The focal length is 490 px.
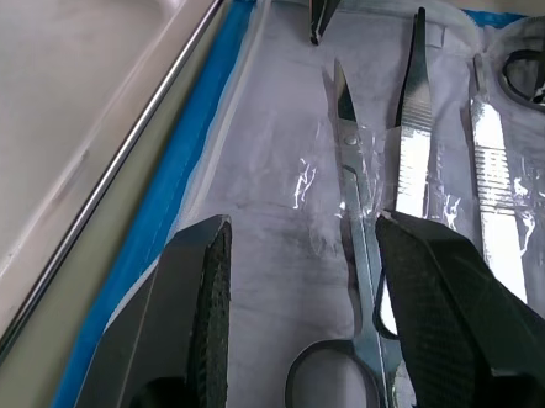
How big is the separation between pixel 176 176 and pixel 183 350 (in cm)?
9.0

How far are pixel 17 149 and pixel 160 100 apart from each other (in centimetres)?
6.3

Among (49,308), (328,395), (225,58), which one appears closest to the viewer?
(328,395)

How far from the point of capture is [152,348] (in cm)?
6.1

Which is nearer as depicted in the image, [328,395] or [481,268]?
[481,268]

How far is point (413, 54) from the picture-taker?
16.3 centimetres

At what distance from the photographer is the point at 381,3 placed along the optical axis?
0.181 metres

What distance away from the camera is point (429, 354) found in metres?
0.077

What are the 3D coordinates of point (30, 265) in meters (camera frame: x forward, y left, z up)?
(0.110, 0.056, -0.014)

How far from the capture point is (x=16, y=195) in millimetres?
155

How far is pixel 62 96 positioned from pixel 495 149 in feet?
0.490

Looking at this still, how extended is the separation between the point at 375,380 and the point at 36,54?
0.173 metres

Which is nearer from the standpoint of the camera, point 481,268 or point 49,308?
point 481,268

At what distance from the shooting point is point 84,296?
0.443 ft

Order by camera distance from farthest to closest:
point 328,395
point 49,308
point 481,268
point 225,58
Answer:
point 225,58, point 49,308, point 328,395, point 481,268

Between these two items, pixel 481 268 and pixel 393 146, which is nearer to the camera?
pixel 481 268

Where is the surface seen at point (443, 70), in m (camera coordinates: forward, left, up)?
(0.164, -0.058, 0.045)

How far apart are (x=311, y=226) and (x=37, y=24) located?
0.497ft

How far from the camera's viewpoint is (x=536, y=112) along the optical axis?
0.501ft

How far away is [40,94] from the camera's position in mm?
177

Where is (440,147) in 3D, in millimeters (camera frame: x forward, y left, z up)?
(147, -51, 17)

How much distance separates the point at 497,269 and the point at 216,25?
125 millimetres

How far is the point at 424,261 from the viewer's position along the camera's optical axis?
79 mm
